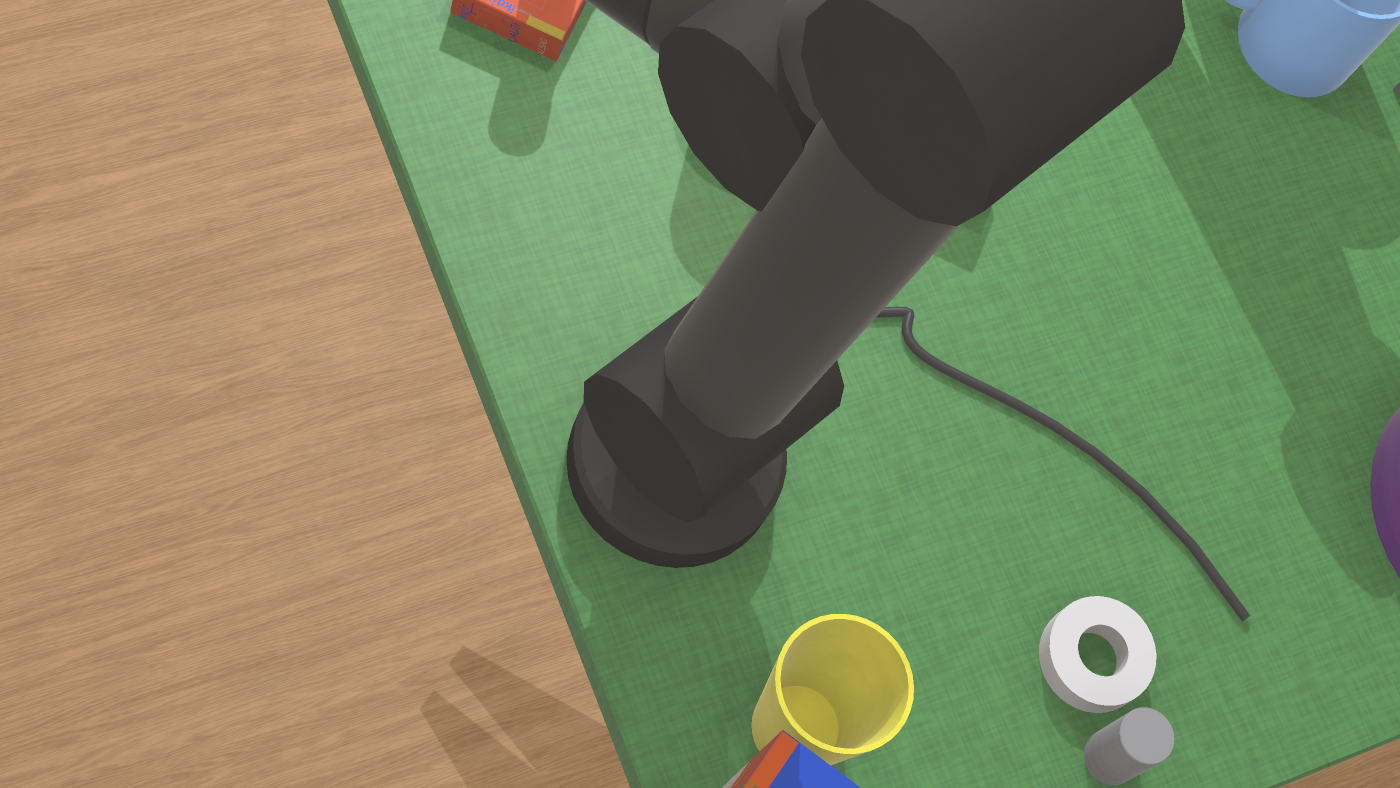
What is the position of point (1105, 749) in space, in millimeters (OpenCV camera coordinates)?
(237, 208, 1311)

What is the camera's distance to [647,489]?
125.5 centimetres

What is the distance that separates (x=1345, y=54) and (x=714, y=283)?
0.603 m

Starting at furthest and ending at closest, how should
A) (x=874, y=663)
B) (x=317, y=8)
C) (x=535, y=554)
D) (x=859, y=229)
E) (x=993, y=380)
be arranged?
(x=317, y=8) > (x=535, y=554) > (x=993, y=380) > (x=874, y=663) > (x=859, y=229)

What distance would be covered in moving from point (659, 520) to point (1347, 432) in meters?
0.474

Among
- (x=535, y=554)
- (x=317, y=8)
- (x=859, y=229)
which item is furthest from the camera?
(x=317, y=8)

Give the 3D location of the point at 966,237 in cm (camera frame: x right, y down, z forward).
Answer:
(17.3, -10.1, 145.7)

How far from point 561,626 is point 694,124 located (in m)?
1.275

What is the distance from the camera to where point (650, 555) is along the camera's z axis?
1.314 metres

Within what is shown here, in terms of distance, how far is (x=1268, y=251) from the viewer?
4.921 feet

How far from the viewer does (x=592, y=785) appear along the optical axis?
2.190 metres

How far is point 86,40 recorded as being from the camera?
2.368 m

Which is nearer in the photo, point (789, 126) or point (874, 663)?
point (789, 126)

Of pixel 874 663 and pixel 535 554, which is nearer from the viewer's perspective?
pixel 874 663

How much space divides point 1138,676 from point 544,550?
14.34 inches

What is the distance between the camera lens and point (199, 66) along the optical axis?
2.384m

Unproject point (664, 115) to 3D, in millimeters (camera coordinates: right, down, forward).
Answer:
(-23, -179, 1444)

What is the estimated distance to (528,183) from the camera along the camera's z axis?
1407 millimetres

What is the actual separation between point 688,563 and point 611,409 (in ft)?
0.464

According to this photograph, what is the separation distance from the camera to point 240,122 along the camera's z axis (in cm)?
237.0

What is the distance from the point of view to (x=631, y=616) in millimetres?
1318

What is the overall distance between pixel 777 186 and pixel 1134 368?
1.693ft

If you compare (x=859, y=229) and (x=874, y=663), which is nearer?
(x=859, y=229)
